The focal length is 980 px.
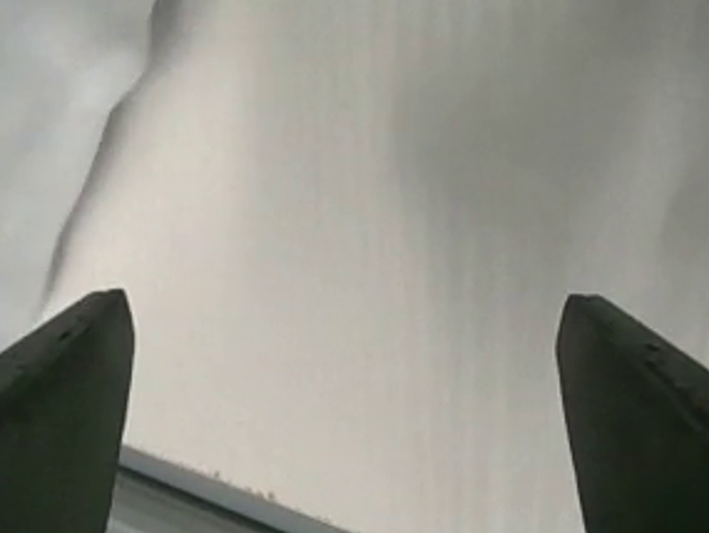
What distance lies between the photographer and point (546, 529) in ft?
0.631

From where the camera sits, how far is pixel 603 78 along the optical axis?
0.170 meters

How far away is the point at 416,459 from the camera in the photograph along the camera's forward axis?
0.207 meters

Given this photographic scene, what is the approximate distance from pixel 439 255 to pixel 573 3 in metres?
0.054

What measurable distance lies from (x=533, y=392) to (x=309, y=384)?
2.15 inches

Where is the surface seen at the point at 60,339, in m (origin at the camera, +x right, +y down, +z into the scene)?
(-0.036, 0.009, 0.117)

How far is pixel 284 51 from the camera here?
0.679 feet

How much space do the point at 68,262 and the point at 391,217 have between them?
0.102 m

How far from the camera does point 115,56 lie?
0.222 m

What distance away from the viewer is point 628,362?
11.0 cm

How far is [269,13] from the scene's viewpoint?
20.7 cm

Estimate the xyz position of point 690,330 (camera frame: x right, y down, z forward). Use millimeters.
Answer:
(58, 11, 169)

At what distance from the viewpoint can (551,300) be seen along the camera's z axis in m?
0.183

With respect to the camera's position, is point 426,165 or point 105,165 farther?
point 105,165

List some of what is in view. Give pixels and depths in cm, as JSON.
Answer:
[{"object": "skirt", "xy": [531, 38], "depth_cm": 17.6}]

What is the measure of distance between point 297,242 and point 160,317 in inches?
1.94

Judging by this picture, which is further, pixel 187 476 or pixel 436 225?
pixel 187 476
